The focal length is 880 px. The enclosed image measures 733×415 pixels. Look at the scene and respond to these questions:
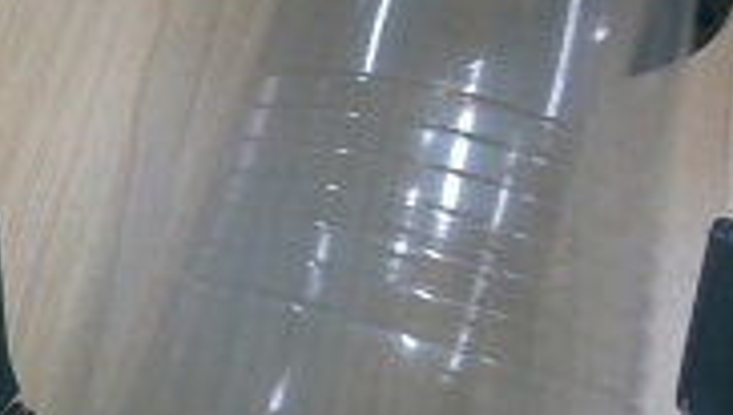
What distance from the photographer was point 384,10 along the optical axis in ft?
0.399

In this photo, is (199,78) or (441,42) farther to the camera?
(199,78)

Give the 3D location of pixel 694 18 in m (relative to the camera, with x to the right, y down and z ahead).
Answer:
(0.042, -0.024, 0.120)

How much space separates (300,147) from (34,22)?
0.156 m

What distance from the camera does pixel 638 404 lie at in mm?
171

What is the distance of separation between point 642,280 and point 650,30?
7.4cm

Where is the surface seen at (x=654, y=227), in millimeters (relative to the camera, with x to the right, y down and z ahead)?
(58, 4, 187)

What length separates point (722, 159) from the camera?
0.636 ft

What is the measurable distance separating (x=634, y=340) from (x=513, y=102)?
77mm

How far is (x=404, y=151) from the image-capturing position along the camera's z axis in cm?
11.6

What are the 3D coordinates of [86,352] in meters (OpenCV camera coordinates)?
(-0.063, 0.032, 0.190)

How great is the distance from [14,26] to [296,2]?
14.9 cm

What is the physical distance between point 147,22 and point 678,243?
145mm

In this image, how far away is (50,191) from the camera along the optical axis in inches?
8.37

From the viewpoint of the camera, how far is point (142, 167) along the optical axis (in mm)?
212

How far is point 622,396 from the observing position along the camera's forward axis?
6.73 inches

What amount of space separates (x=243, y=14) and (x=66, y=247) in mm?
78

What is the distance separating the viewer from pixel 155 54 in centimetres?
23.0

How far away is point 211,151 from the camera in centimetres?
21.2
